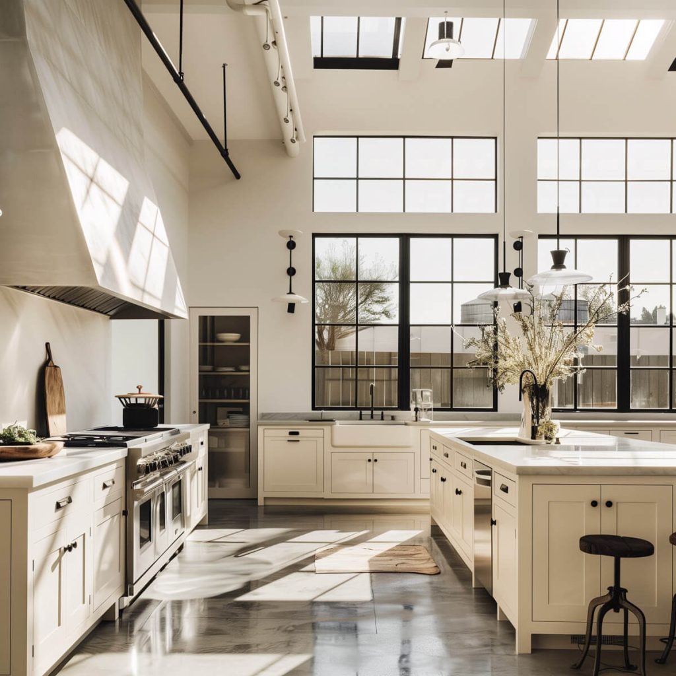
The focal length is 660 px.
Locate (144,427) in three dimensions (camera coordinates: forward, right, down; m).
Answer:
(4.74, -1.39, 0.64)

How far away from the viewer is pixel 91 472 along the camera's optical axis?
10.6 feet

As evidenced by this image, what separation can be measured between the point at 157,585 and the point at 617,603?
2679 mm

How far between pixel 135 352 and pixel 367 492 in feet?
8.54

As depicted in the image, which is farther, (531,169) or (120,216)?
(531,169)

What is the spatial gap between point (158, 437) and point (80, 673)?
166 centimetres

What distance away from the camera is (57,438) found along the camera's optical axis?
3850mm

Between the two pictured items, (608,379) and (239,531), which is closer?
(239,531)

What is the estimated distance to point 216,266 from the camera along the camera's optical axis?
7.21 metres

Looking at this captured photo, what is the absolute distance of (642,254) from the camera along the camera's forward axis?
7238mm

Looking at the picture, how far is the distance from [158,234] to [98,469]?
1.87 meters

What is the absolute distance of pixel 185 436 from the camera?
16.3 ft

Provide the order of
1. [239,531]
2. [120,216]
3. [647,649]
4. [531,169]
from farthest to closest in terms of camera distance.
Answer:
[531,169] > [239,531] > [120,216] > [647,649]

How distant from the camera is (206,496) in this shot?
5816 mm

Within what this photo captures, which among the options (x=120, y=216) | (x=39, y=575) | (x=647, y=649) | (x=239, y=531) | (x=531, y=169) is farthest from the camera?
(x=531, y=169)

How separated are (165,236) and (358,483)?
318 centimetres

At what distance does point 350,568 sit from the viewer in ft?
14.8

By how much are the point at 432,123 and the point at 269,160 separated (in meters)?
1.81

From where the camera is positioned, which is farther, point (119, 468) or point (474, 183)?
point (474, 183)

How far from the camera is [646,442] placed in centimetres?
443

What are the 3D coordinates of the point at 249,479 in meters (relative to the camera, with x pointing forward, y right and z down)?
(7.07, -0.95, 1.51)

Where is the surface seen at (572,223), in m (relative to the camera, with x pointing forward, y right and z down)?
(7.16, 2.54, -1.24)

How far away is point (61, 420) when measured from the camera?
4074 millimetres
